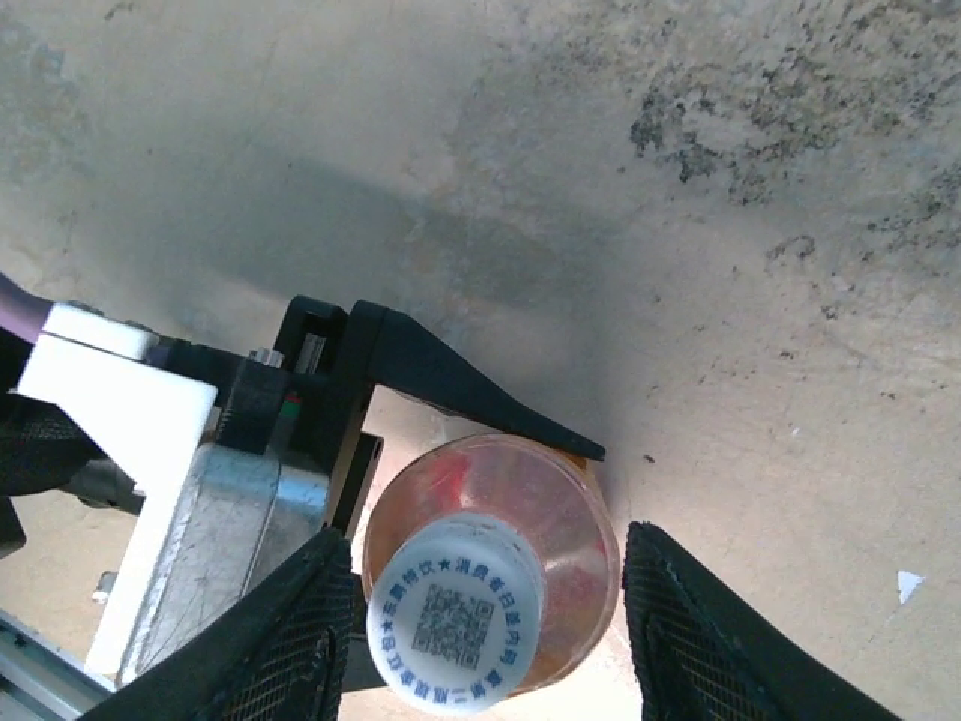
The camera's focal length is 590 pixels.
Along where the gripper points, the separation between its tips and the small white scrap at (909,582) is 107 millimeters.
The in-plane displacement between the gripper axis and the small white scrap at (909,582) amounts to 179 millimeters to the right and 126 millimeters down.
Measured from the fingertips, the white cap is 10 millimeters away.
